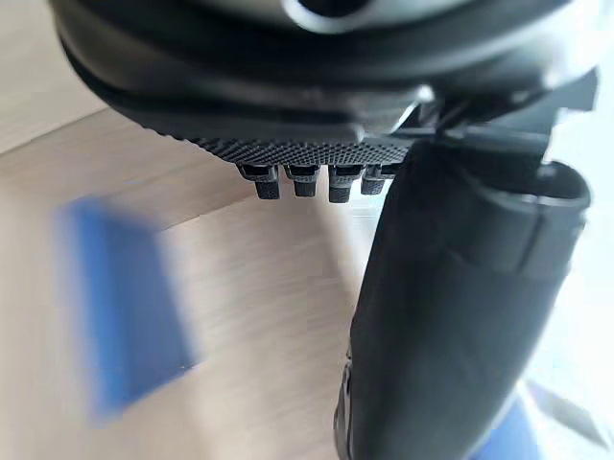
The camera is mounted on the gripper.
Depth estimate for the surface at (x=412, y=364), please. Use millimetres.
Approximately 56 millimetres
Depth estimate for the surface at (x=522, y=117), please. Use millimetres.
Approximately 48 millimetres
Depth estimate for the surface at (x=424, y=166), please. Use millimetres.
Approximately 54 millimetres
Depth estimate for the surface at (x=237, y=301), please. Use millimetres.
Approximately 594 millimetres
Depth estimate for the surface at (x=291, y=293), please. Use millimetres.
Approximately 591 millimetres
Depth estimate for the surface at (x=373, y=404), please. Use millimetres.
Approximately 62 millimetres
